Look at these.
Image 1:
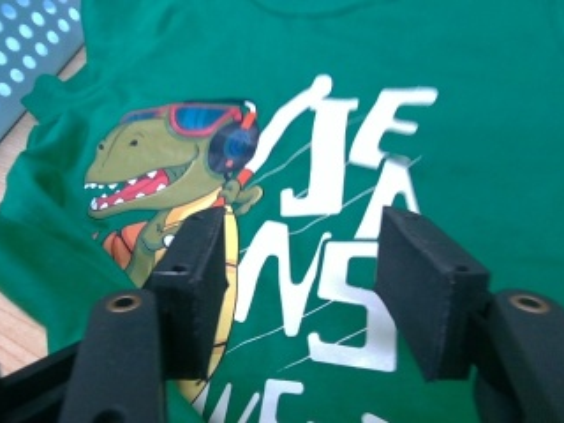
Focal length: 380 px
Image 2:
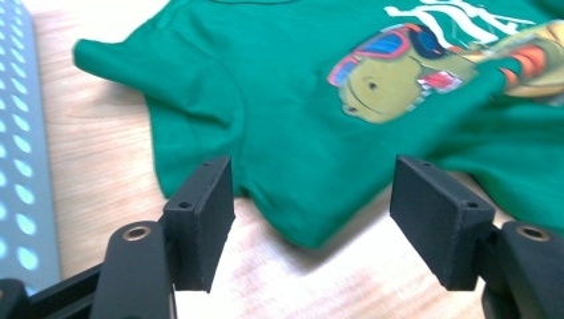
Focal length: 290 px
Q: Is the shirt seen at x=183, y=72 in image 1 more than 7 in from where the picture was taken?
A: yes
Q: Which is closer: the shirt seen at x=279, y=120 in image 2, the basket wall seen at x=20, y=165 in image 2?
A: basket wall
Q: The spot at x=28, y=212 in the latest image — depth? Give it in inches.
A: 4.7
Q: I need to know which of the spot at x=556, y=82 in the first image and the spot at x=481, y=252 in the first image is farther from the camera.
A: spot at x=556, y=82 in the first image
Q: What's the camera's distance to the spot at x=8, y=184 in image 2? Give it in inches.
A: 4.5
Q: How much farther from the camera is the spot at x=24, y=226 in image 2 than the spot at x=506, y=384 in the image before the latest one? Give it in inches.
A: 2.0
